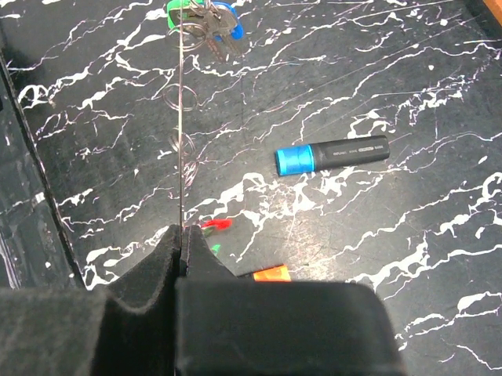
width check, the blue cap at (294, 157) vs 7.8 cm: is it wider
no
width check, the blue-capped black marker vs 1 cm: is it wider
yes
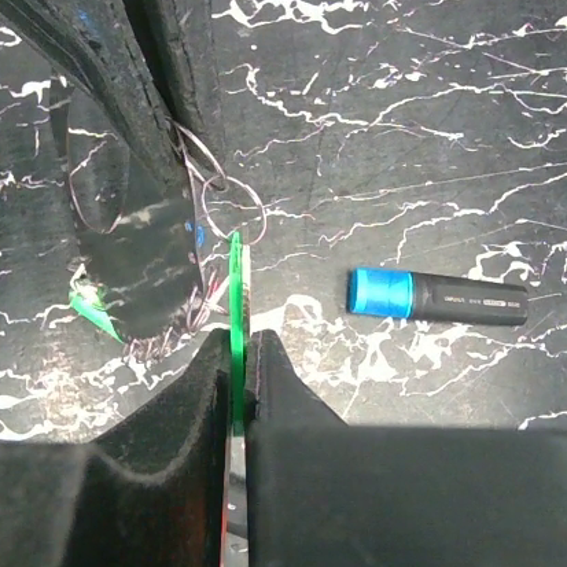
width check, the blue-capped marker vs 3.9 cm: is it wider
no
